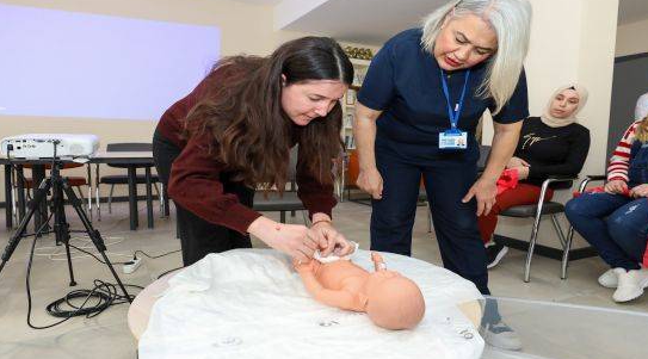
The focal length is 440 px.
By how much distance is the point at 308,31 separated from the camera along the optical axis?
20.2ft

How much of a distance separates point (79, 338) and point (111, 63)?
4.43 metres

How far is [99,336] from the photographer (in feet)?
5.80

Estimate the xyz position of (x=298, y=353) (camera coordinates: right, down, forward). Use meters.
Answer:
(-0.04, 0.30, 0.75)

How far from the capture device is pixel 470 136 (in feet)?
5.03

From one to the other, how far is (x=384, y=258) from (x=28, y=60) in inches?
212

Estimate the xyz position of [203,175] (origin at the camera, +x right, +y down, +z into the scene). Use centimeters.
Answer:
(-29, -1, 108)

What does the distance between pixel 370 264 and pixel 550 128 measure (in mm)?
1962

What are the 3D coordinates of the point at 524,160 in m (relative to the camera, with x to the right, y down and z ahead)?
(1.27, -0.12, 2.70)

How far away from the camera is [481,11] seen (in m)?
1.16

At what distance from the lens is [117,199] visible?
18.2 feet

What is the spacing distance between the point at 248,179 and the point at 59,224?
1583 mm

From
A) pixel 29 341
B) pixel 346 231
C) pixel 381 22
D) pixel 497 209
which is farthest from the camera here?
pixel 381 22

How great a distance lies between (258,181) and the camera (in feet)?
3.92

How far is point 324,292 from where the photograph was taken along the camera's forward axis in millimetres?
963

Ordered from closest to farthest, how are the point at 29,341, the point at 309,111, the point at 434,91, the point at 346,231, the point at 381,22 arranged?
the point at 309,111 < the point at 434,91 < the point at 29,341 < the point at 346,231 < the point at 381,22

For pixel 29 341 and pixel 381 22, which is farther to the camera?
pixel 381 22

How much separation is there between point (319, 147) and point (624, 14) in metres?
5.91

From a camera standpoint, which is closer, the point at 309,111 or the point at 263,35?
the point at 309,111

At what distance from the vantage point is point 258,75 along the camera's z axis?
1.07 meters

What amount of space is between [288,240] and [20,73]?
5361 mm

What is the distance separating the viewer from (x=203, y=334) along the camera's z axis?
2.68 feet

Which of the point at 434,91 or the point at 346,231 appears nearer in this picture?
the point at 434,91
